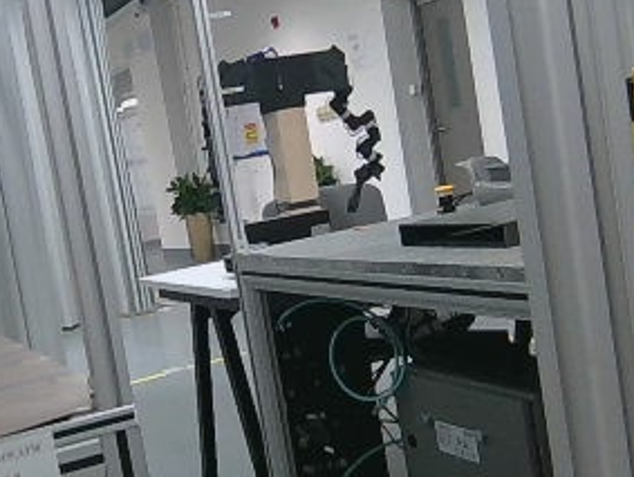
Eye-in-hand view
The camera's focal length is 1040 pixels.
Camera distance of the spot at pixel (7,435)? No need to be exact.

Approximately 35 inches.

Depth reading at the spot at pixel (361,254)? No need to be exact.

It's 73 inches away.

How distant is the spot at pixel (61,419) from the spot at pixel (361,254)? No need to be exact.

~40 inches

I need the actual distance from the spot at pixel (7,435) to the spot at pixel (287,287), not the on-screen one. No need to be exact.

Around 47 inches.

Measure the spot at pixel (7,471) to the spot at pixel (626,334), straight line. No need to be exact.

Around 26 inches, point to point.

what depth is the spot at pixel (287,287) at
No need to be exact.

Depth: 81 inches.

